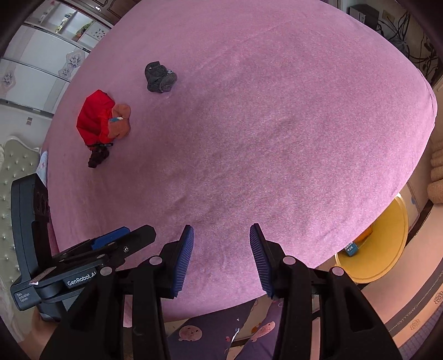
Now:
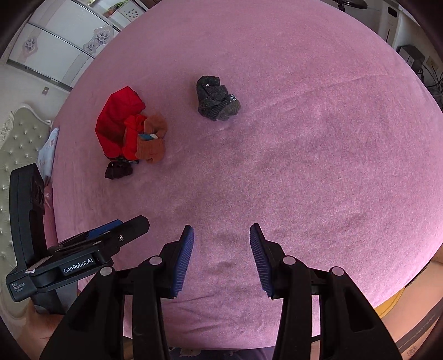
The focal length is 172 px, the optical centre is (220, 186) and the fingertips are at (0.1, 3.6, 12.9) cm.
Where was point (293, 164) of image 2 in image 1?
[218, 100]
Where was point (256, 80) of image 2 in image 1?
[189, 56]
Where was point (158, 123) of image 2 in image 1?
[123, 109]
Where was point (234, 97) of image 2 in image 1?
[171, 71]
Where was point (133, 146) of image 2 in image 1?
[106, 131]
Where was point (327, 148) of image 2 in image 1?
[244, 80]
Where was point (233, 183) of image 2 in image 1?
[176, 130]
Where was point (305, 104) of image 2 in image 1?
[225, 59]
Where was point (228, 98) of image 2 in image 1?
[165, 72]
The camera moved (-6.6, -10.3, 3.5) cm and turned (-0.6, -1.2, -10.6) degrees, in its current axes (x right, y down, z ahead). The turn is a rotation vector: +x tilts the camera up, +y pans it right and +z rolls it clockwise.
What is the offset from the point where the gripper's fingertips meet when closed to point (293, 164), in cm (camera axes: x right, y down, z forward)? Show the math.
In image 1: (218, 100)
Lens distortion: too large to triangulate
Depth by eye ≈ 20.2 cm
Right of the camera ≈ 9.2 cm
Down from the camera ≈ -2.7 cm
From the fingertips = (right, down, depth) - fingertips = (9.2, -2.7, 20.2) - (0.1, 3.6, 12.9) = (9.1, -6.3, 7.3) cm
Would the fingertips close on that exact spot? no
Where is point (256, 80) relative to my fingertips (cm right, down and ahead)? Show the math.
In image 1: (189, 56)
Lens distortion: too large to triangulate
Depth by eye ≈ 23.8 cm
Right of the camera ≈ 5.9 cm
Down from the camera ≈ -17.3 cm
From the fingertips = (right, down, depth) - fingertips = (5.9, -17.3, 23.8) - (0.1, 3.6, 12.9) = (5.8, -20.9, 10.9) cm
Would the fingertips close on that exact spot? no
